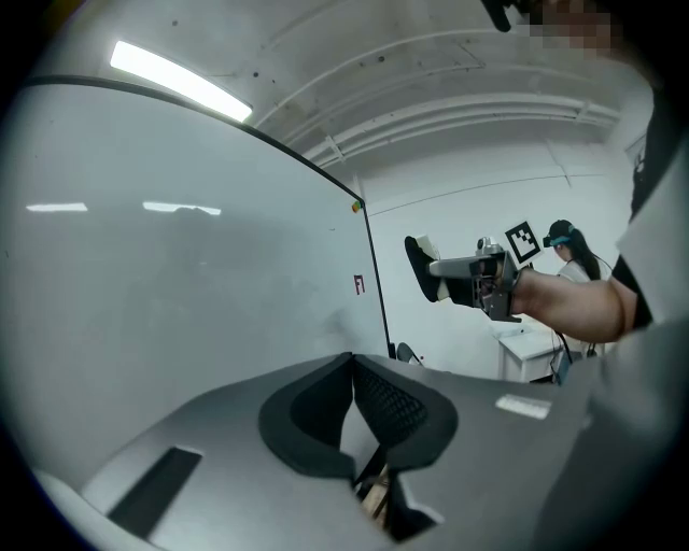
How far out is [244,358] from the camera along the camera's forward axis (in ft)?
0.607

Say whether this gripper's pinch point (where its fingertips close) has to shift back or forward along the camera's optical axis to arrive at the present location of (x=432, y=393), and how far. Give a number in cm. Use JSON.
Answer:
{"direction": "back", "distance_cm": 5.2}

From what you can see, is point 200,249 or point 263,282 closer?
point 200,249

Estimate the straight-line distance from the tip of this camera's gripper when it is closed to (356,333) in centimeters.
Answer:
33.2

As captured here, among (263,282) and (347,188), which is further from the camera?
(347,188)

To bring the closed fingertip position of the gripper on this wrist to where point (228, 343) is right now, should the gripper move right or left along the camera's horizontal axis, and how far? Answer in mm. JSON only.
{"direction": "left", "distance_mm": 160}

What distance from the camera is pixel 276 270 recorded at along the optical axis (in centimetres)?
25.7

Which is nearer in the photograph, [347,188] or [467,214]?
[347,188]

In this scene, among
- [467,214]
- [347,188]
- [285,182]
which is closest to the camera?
[285,182]

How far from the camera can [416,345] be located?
59.46 inches

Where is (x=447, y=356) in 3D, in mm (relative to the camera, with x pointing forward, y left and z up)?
(1365, -999, -825)

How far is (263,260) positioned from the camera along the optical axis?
24.0 centimetres

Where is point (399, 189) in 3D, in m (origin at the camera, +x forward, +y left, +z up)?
(1.705, -0.613, 0.973)

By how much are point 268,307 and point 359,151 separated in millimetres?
1887

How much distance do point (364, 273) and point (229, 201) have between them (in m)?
0.407

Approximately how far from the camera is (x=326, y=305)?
0.347 m

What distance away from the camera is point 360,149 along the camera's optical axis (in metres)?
1.483

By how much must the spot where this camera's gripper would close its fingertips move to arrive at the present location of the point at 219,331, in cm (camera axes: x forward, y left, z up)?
(5.7, 16.8, -1.9)

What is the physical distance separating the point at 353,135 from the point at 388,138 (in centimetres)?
37.0

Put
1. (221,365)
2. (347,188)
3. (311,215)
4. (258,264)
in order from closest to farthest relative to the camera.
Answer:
1. (221,365)
2. (258,264)
3. (311,215)
4. (347,188)

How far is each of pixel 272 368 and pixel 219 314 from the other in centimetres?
11.3

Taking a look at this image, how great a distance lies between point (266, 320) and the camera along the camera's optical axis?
226mm

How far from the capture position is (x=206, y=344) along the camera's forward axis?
14.9cm

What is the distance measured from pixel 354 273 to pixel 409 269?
4.270ft

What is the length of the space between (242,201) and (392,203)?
179.6 centimetres

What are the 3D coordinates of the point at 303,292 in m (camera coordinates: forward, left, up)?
(0.299, 0.082, -0.034)

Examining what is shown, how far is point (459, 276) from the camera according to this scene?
21.2cm
